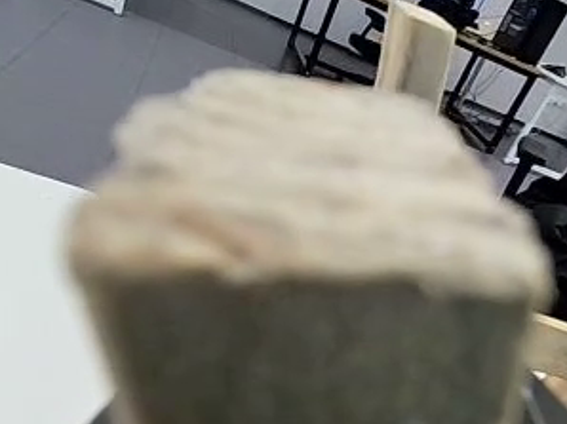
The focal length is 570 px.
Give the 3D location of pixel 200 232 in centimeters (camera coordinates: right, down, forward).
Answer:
(-0.7, 0.2, 4.6)

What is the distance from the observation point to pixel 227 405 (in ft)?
0.151

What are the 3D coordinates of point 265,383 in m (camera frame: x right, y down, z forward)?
(-0.001, 0.014, 0.045)

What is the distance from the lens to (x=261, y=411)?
0.046 metres

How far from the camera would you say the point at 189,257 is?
4.4 centimetres

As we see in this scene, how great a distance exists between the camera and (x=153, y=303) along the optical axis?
44 mm

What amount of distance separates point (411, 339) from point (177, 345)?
1.9 cm

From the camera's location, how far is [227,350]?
4.5 centimetres

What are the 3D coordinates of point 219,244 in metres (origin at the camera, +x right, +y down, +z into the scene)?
(-0.005, 0.003, 0.045)

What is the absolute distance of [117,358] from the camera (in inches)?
1.78

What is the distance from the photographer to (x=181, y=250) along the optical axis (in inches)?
1.74

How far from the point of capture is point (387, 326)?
44 mm

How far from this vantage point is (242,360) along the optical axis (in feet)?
0.147
